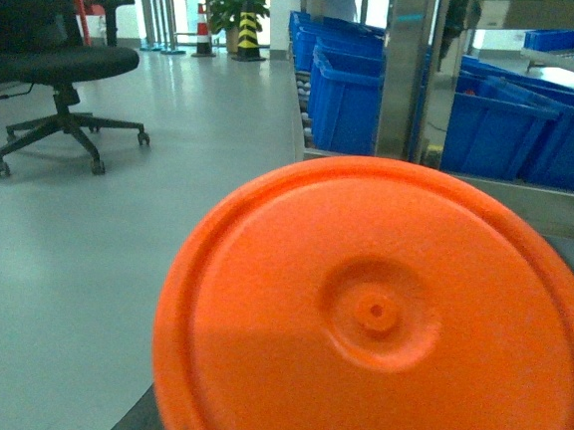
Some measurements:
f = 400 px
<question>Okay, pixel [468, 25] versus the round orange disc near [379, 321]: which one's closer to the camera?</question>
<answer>The round orange disc near [379, 321], by the look of it.</answer>
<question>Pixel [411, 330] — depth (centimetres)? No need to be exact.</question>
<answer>It's roughly 7 centimetres from the lens.</answer>
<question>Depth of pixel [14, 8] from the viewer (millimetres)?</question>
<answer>I'd estimate 1627 millimetres.</answer>
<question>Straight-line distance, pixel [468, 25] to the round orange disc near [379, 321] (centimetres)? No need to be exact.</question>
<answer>Straight line: 65 centimetres.</answer>
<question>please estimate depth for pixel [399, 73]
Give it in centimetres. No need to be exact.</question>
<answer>Around 67 centimetres.</answer>
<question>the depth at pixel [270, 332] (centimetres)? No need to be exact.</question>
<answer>It's roughly 7 centimetres from the lens.</answer>
